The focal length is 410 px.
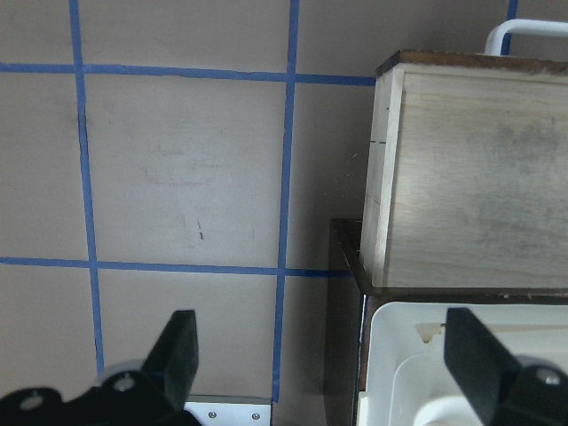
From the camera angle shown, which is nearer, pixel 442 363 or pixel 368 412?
pixel 442 363

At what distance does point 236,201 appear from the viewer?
53.5 cm

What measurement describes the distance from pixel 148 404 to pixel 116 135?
48.3cm

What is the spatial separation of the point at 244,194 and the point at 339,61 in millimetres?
201

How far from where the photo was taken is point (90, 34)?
491 mm

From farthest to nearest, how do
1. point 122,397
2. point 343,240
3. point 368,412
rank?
point 343,240
point 368,412
point 122,397

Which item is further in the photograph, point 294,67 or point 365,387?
point 294,67

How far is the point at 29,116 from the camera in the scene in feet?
1.69

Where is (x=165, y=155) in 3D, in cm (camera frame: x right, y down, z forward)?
(-15.6, -7.2, 52.3)

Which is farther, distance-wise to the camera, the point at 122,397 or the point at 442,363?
the point at 442,363

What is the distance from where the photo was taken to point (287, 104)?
1.662 ft

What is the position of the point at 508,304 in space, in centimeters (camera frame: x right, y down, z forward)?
(19.9, 8.4, 37.1)

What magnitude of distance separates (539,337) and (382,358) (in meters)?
0.14

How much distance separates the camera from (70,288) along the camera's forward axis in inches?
22.02

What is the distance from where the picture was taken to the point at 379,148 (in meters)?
0.38

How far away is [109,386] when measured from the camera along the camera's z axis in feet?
0.33

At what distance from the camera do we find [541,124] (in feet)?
1.18

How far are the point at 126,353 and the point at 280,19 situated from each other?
491mm

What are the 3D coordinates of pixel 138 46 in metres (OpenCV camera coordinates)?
(-0.181, -0.200, 0.494)

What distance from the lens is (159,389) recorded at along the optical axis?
0.11 m

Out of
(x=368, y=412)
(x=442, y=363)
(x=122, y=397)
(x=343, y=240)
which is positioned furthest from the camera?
(x=343, y=240)

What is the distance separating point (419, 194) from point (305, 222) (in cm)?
19.5

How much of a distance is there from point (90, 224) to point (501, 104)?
1.627 ft
